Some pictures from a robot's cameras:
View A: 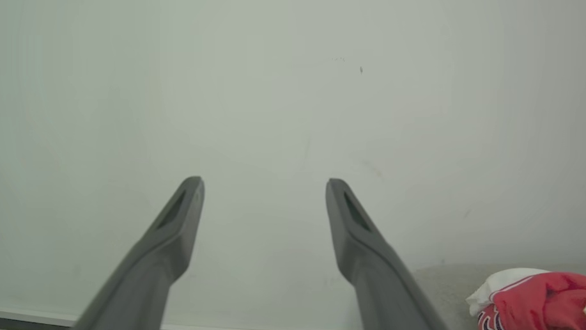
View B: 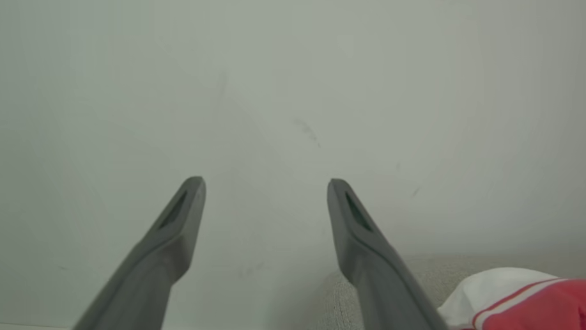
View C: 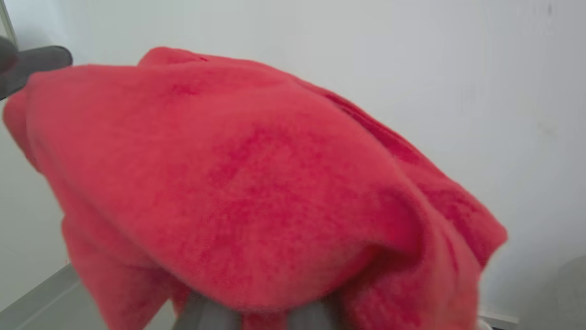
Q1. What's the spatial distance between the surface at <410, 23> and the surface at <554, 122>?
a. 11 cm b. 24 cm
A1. b. 24 cm

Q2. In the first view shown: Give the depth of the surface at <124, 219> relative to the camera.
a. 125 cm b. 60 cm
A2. b. 60 cm

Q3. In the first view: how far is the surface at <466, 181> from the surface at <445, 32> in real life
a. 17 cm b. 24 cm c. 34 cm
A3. b. 24 cm

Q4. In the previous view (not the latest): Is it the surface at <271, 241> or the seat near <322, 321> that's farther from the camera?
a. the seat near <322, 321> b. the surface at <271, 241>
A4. b. the surface at <271, 241>

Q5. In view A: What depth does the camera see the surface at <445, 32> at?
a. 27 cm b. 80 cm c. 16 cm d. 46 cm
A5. d. 46 cm

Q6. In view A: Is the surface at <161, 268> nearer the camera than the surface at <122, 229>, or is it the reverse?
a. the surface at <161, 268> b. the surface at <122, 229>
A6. a. the surface at <161, 268>

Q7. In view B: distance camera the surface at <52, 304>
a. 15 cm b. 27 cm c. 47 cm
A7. c. 47 cm

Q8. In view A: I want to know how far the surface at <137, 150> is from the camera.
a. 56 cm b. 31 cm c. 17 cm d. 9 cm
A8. a. 56 cm

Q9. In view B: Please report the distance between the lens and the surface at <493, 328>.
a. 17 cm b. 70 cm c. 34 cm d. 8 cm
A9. a. 17 cm

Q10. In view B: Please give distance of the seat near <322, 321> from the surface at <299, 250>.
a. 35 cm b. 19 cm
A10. b. 19 cm

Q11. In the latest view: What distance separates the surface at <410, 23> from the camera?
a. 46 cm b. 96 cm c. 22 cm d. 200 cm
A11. a. 46 cm

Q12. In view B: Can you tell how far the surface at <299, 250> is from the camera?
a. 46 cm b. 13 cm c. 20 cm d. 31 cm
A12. a. 46 cm

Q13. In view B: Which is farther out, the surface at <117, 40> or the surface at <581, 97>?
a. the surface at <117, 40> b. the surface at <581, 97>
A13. b. the surface at <581, 97>

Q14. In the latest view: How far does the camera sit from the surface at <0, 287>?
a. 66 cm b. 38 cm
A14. a. 66 cm

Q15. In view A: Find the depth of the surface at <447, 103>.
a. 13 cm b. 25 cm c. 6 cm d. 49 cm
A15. d. 49 cm

